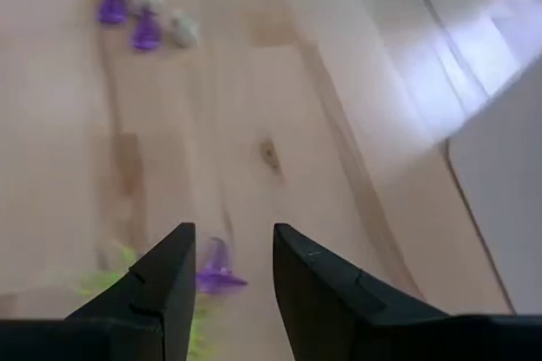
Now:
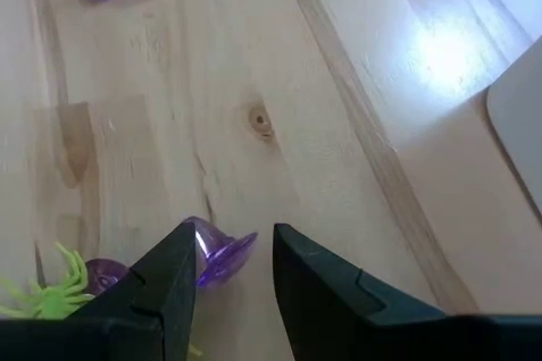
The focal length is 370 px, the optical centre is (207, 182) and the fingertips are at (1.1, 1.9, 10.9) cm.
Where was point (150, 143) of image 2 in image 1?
[184, 169]
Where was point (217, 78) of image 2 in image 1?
[237, 118]
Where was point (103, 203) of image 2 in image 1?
[148, 214]
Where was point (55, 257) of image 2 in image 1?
[113, 250]
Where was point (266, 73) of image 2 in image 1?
[276, 115]
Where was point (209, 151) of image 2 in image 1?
[230, 178]
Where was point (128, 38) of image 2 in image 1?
[169, 83]
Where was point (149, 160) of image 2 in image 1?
[183, 182]
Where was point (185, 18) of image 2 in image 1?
[214, 69]
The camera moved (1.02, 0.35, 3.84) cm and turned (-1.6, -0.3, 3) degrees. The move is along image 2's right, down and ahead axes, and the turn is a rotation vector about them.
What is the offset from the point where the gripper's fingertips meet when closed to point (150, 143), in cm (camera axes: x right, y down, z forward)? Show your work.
Same point in image 1: (184, 169)
Lens distortion: small
Without the rotation = (184, 169) rotated by (1.6, 0.3, -3) degrees = (185, 160)
Disparity in x = 185 - 150 = 35 px
Pixels from centre = 185 - 207 = -22 px
Depth = (focal length * move right - pixels from centre * move ahead) / disparity = (370 * 1.02 - (-22) * 3.84) / 35 = (377.4 - (-84.48)) / 35 = 461.88 / 35 = 13.2 cm
Right of the camera = (x - centre x) * depth / focal length = (150 - 207) * 13.2 / 370 = -2.0 cm
Down from the camera = (y - centre y) * depth / focal length = (143 - 182) * 13.2 / 370 = -1.4 cm
Offset = (right, down, depth) - fingertips = (-2.0, -1.4, 13.2) - (1.1, 1.9, 10.9) = (-3.1, -3.3, 2.3) cm
Between the fingers? no
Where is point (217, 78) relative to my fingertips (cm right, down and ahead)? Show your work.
Same point in image 1: (237, 118)
Lens distortion: small
Without the rotation = (237, 118) rotated by (1.6, 0.3, -3) degrees = (235, 106)
Disparity in y = 106 - 78 = 28 px
Pixels from centre = 106 - 182 = -76 px
Depth = (focal length * move down - pixels from centre * move ahead) / disparity = (370 * 0.35 - (-76) * 3.84) / 28 = (129.5 - (-291.84)) / 28 = 421.34 / 28 = 15.0 cm
Right of the camera = (x - centre x) * depth / focal length = (217 - 207) * 15.0 / 370 = 0.4 cm
Down from the camera = (y - centre y) * depth / focal length = (78 - 182) * 15.0 / 370 = -4.2 cm
Offset = (right, down, depth) - fingertips = (0.4, -4.2, 15.0) - (1.1, 1.9, 10.9) = (-0.7, -6.1, 4.1) cm
Between the fingers? no
